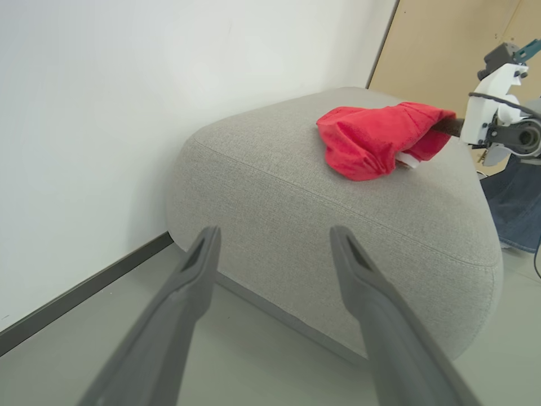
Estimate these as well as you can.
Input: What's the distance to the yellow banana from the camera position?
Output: I'd need a view that shows the yellow banana, and this one doesn't.
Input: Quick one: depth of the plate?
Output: I don't see a plate.
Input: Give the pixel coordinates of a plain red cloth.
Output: (372, 141)
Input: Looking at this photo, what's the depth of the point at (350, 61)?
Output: Roughly 1133 millimetres.
